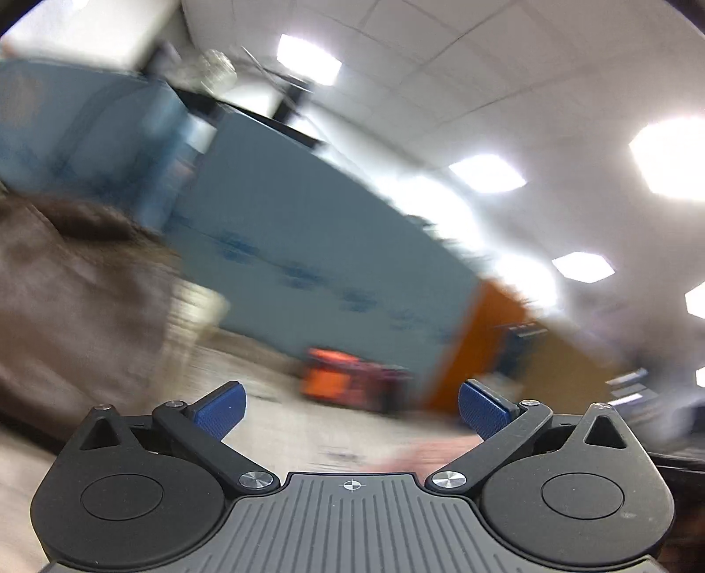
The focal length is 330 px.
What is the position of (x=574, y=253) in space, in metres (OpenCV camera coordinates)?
(3.200, -0.713, 3.949)

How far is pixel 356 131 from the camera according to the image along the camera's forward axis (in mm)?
3762

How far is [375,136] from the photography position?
3.827 metres

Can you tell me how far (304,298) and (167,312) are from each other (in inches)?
7.36

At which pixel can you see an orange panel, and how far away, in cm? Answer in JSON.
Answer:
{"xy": [480, 335], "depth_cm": 58.1}

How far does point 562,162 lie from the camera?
231.5 cm

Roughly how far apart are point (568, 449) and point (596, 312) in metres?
6.524

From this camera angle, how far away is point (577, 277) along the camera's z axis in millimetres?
4591

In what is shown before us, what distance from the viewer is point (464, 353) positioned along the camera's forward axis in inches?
23.01

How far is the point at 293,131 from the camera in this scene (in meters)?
0.368

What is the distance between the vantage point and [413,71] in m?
2.196

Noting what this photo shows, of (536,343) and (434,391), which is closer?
(536,343)

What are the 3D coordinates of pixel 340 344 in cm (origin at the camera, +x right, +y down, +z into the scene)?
(-1.8, 5.4, 42.5)

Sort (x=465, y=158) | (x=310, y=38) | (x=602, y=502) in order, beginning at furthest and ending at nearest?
(x=465, y=158), (x=310, y=38), (x=602, y=502)

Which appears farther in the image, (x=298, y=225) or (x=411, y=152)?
(x=411, y=152)

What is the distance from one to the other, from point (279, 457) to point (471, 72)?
8.598 feet

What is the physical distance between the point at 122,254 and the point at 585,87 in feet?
7.841

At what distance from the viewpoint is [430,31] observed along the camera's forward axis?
161.6cm
